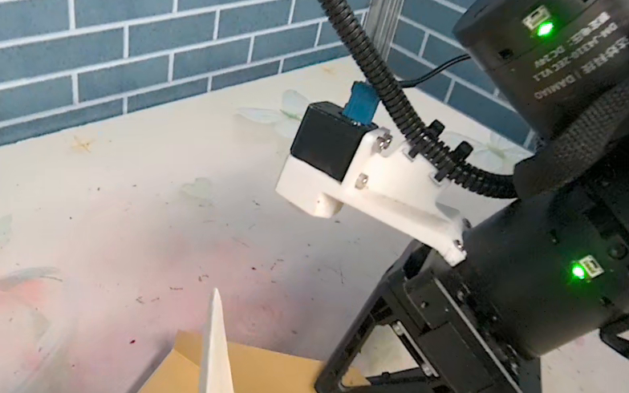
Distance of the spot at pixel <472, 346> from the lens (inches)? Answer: 9.1 in
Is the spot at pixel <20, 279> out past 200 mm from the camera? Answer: yes
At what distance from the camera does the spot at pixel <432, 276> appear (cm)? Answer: 23.2 cm
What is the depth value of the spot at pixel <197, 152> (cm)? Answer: 56.5 cm
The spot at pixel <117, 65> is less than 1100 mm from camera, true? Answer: yes
